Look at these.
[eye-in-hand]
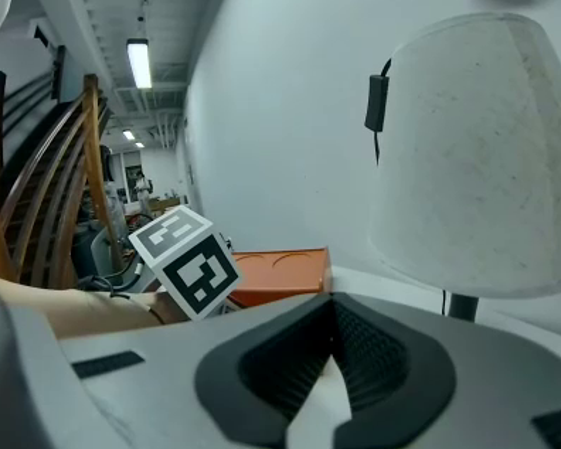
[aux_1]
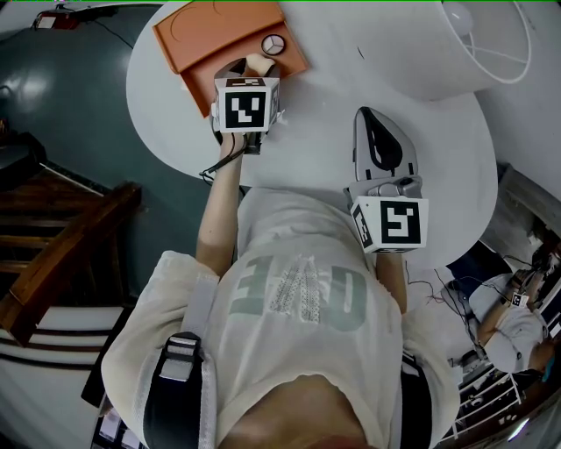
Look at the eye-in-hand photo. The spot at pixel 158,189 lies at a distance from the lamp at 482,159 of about 489.6 cm.
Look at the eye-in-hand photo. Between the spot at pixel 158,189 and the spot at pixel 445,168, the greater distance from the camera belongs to the spot at pixel 158,189.
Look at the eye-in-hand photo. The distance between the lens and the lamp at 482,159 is 7.4 cm.
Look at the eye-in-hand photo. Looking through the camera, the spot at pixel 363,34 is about 29.3 cm away.
